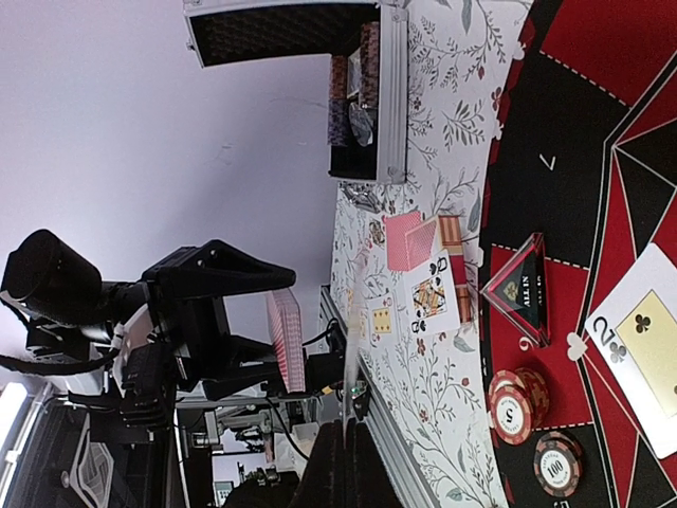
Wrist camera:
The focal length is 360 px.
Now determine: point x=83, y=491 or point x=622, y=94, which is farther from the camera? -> Point x=83, y=491.
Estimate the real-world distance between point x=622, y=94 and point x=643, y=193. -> 2.0 inches.
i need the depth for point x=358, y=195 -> 19.0 inches.
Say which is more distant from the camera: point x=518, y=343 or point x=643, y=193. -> Point x=518, y=343.
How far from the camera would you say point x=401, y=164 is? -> 14.7 inches.
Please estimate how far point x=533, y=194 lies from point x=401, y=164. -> 7.4 inches.
